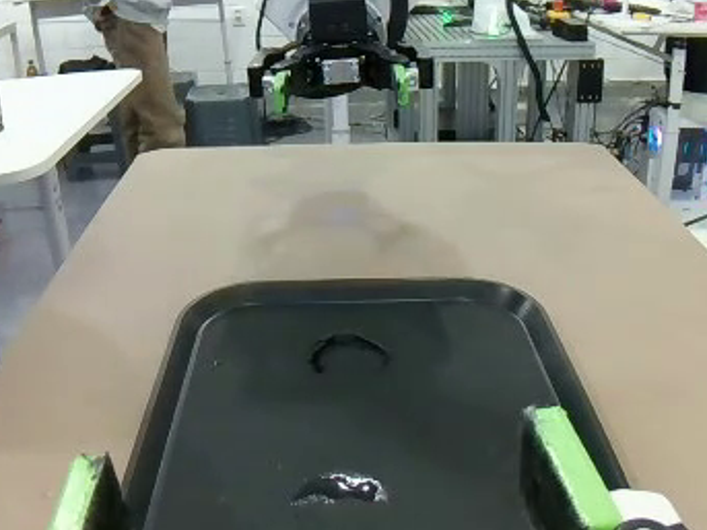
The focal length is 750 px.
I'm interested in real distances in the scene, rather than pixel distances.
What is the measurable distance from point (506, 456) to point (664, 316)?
218mm

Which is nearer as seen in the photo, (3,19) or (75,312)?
(75,312)

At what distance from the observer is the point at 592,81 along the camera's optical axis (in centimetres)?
240.6

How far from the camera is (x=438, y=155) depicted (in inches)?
34.40

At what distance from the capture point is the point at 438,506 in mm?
383

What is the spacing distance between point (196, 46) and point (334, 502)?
350.1cm

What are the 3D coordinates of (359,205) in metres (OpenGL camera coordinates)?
(0.007, 0.059, -0.744)

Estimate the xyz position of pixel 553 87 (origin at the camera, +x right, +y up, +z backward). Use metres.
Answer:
(0.691, 0.598, -2.449)

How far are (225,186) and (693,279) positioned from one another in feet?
1.585

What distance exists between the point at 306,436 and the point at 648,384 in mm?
230

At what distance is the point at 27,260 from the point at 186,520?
2535 mm

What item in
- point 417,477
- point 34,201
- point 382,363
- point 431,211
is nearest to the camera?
point 417,477

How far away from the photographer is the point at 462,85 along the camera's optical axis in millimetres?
2649

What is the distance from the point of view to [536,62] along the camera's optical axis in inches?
94.38

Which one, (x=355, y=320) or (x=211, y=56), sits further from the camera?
(x=211, y=56)

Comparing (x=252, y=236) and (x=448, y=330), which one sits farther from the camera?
(x=252, y=236)

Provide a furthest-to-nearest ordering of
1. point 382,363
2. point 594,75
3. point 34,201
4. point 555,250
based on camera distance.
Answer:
1. point 34,201
2. point 594,75
3. point 555,250
4. point 382,363

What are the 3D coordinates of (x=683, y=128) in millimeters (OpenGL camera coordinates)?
(1251, 495, -2603)

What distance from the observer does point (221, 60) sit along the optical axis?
11.848 feet

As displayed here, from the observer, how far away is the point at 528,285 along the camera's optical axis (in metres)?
0.601

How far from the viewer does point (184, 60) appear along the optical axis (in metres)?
3.614

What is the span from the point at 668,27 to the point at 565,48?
36.6 centimetres

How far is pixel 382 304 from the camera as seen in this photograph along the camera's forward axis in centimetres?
56.9
